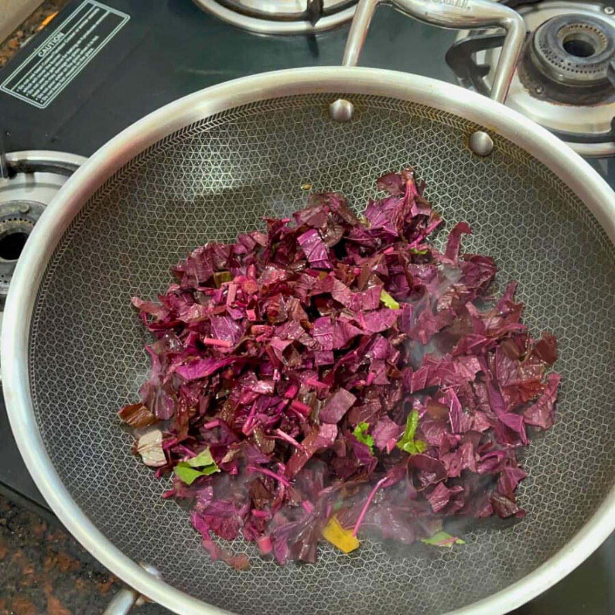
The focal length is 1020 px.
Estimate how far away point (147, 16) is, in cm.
60.6
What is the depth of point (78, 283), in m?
0.501
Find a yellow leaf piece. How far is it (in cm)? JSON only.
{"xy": [339, 536], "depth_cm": 48.0}
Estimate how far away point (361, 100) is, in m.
0.514
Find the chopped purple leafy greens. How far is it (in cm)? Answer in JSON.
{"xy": [340, 381], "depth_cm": 50.2}
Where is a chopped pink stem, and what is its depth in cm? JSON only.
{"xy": [368, 505], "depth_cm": 47.8}
